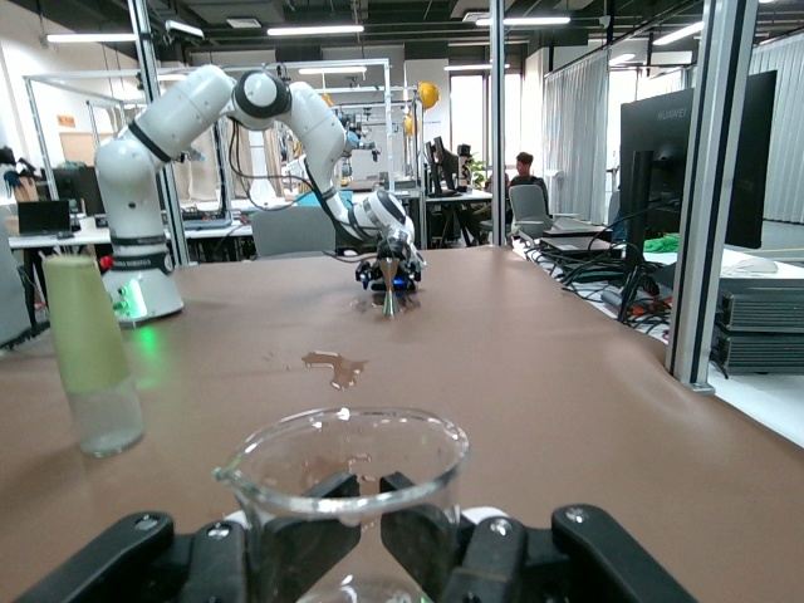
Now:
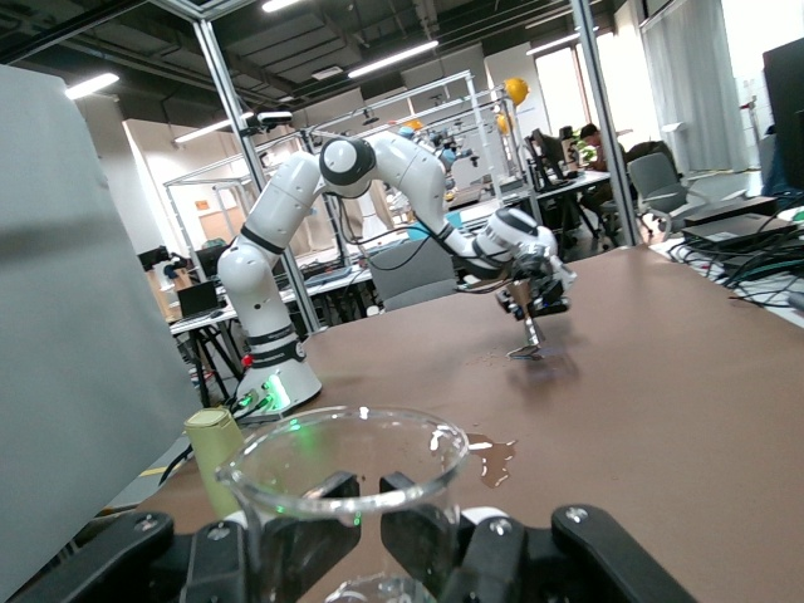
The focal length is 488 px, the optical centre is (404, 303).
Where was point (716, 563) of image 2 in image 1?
[505, 440]
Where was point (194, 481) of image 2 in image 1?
[24, 366]
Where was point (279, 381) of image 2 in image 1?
[139, 288]
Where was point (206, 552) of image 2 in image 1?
on the gripper
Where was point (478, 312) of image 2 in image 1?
[352, 271]
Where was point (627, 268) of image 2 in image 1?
[489, 259]
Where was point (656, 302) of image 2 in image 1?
[506, 285]
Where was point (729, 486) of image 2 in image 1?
[527, 399]
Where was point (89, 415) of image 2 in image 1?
out of view
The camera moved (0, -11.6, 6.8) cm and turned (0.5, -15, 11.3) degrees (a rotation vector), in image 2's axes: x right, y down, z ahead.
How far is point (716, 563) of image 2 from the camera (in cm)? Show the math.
In image 1: (505, 440)
Lens distortion: small
Without the rotation = (505, 440) rotated by (-0.5, 15, -11.3) degrees = (678, 421)
Disparity in y = 421 − 563 = -142 px
Pixels from centre = 421 − 303 = 118 px
Depth = (focal length × move down − pixels from centre × move ahead) / disparity = (488 × (-11.6) − 118 × 6.8) / (-142) = (-5660.8 − 802.4) / (-142) = -6463.2 / (-142) = 45.5 cm
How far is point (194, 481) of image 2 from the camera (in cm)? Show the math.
In image 1: (24, 366)
Lens distortion: small
Without the rotation = (24, 366) rotated by (-0.5, 15, -11.3) degrees = (213, 413)
Disparity in y = 413 − 481 = -68 px
Pixels from centre = 413 − 303 = 110 px
Depth = (focal length × move down − pixels from centre × move ahead) / disparity = (488 × (-11.6) − 110 × 6.8) / (-68) = (-5660.8 − 748) / (-68) = -6408.8 / (-68) = 94.2 cm
